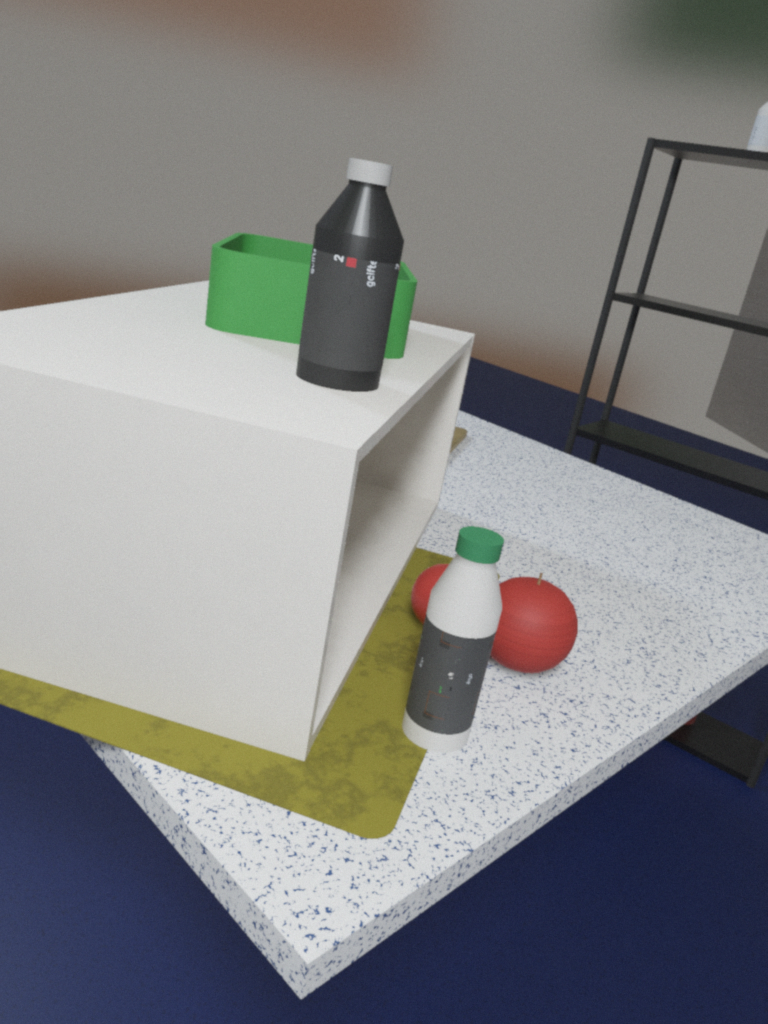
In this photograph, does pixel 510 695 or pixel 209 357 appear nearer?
pixel 209 357

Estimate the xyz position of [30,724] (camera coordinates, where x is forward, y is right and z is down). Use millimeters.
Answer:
(1575, -685, 412)

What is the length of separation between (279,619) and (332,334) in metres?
0.20

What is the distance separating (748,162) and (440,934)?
1541 mm

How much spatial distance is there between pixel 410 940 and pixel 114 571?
3.303 ft

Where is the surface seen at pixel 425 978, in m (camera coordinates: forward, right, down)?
(1.213, 0.062, 0.696)

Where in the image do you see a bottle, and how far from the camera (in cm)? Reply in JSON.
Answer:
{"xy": [351, 284], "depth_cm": 54.5}

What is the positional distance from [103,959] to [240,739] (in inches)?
33.07

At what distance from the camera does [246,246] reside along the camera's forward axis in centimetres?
85.9

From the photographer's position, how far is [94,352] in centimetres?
55.2

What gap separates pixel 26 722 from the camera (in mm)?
1578

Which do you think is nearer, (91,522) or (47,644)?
(91,522)

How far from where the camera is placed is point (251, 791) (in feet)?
1.63

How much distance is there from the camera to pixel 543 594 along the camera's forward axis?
0.65m

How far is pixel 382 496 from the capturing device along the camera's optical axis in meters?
0.98

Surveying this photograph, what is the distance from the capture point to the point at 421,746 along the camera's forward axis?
56.4 cm

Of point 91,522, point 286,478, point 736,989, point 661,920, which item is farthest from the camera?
point 661,920

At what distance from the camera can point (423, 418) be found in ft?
3.16
